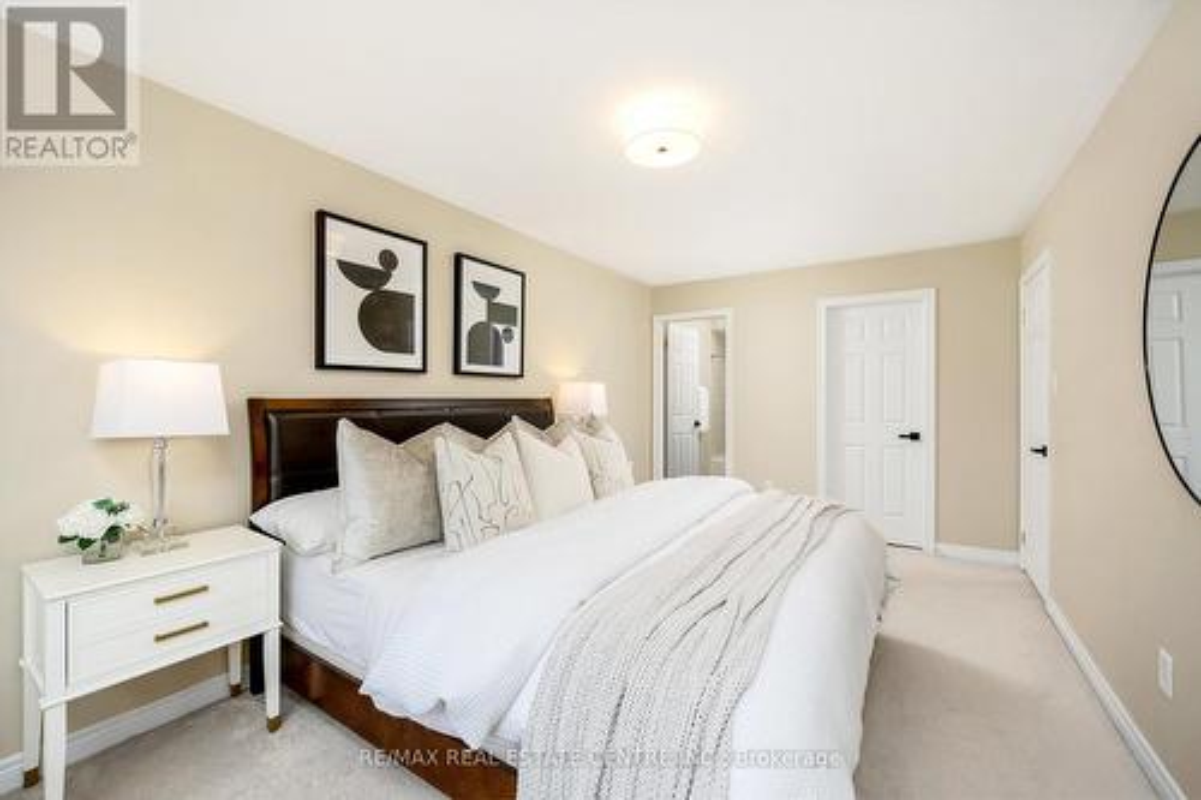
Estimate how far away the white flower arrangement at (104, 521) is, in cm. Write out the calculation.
Edges: (57, 538), (141, 519)
Real span ≈ 27.2 cm
Span in pixels = √((141 − 57)² + (538 − 519)²) = 86 px
Focal length ≈ 510 px
Depth = focal length × real span ÷ span in pixels = 510 × 27.2 ÷ 86 = 161.3 cm
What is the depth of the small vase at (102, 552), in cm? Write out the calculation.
Edges: (80, 556), (125, 547)
Real span ≈ 14.9 cm
Span in pixels = √((125 − 80)² + (556 − 547)²) = 46 px
Depth = focal length × real span ÷ span in pixels = 510 × 14.9 ÷ 46 = 165.2 cm
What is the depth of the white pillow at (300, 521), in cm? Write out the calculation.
Edges: (249, 520), (338, 520)
Real span ≈ 35.0 cm
Span in pixels = 338 − 249 = 89 px
Depth = focal length × real span ÷ span in pixels = 510 × 35.0 ÷ 89 = 200.6 cm
